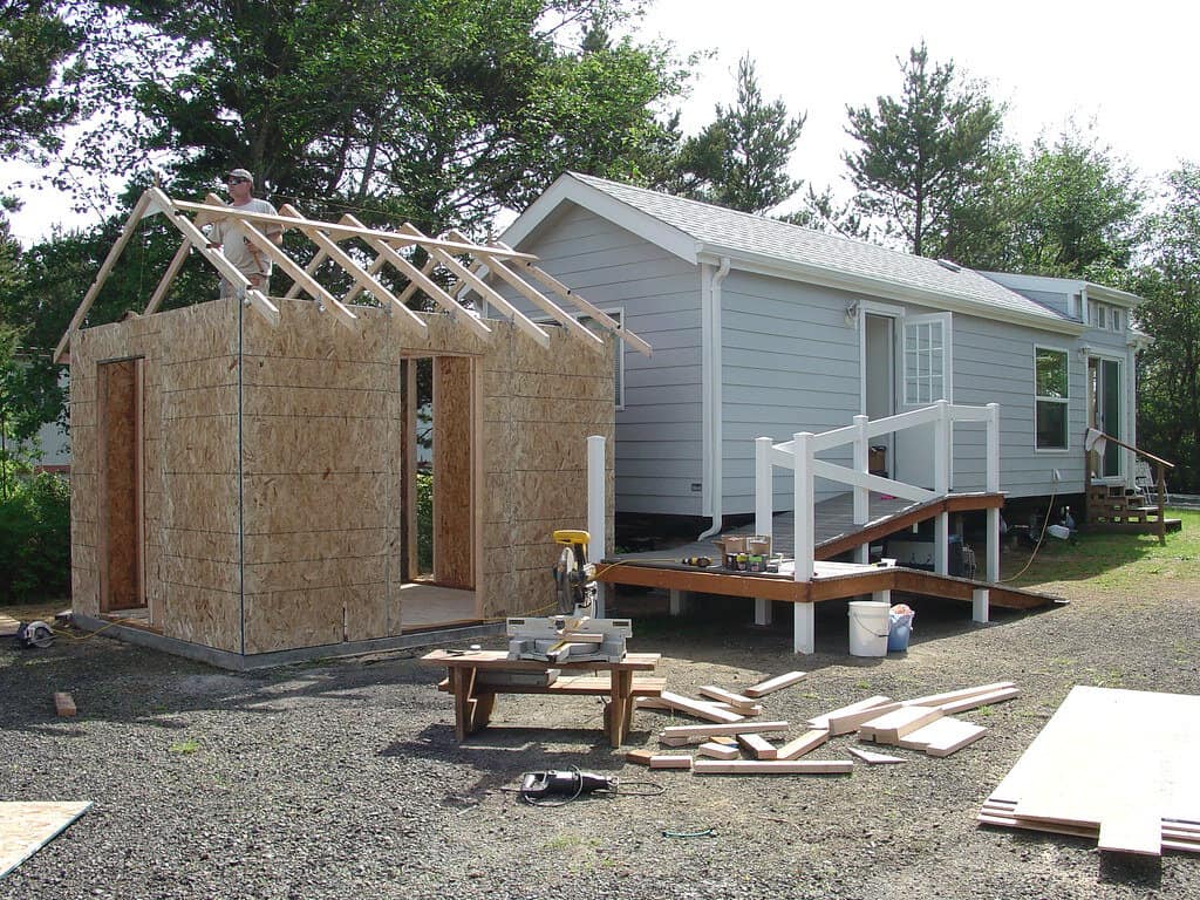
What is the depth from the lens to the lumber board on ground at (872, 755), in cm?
573.8
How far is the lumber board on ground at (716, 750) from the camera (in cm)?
583.2
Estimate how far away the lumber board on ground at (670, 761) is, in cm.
566.8
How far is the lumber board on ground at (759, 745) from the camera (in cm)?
578.5
